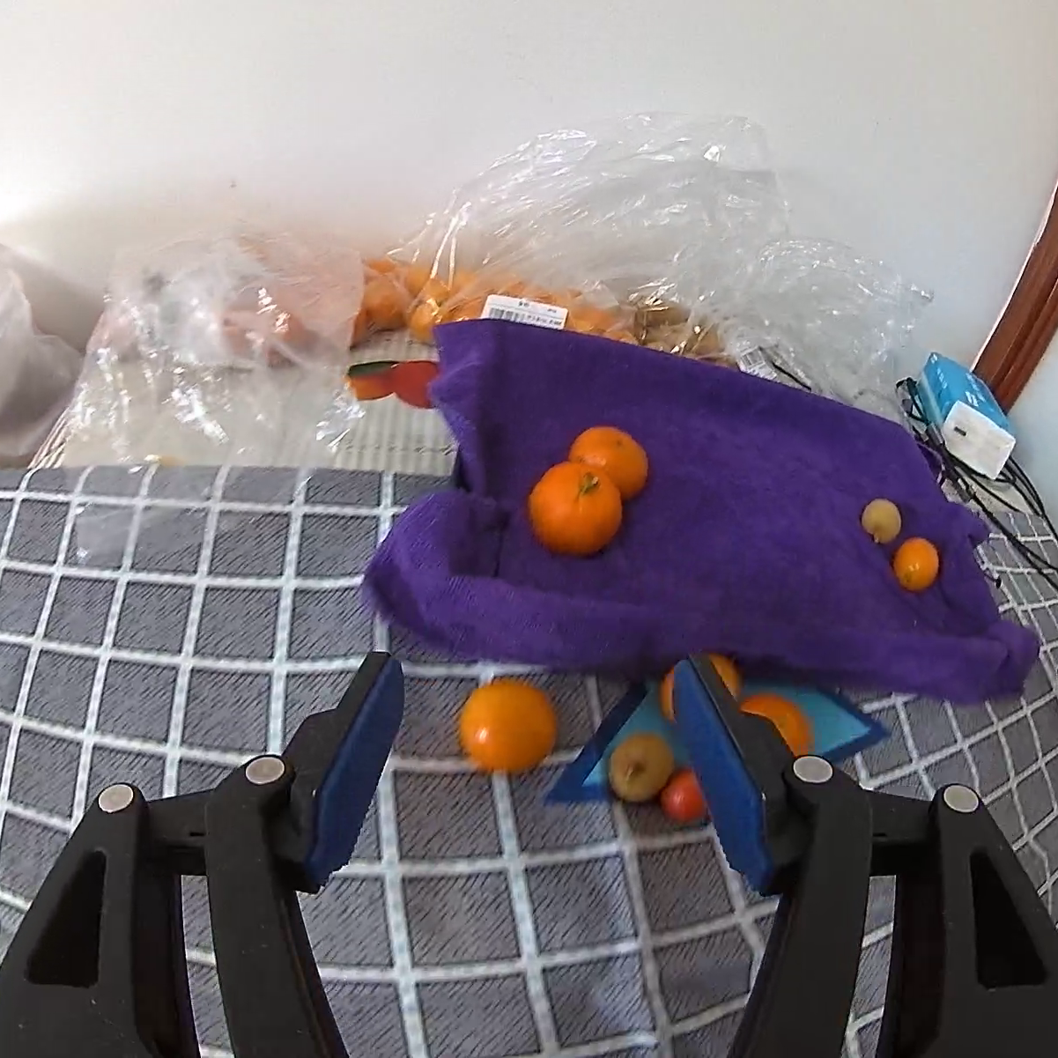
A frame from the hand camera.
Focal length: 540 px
If the grey checked cloth located at [148, 630] must leave the photo by the nearest side, which way does it travel, right or left?
Left
If I flick the purple terry towel located at [745, 554] sideways toward whichever left-or-right border of the image is closest, does it go right or left?
Right
Relative to the purple terry towel located at [745, 554], is the camera's pointing error a leftward one?
Yes
